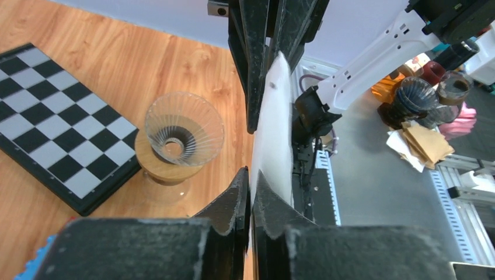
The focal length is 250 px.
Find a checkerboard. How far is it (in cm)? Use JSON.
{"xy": [68, 137], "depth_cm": 41.1}
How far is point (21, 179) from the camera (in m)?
0.39
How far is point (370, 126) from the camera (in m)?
0.73
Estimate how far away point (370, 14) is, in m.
0.68
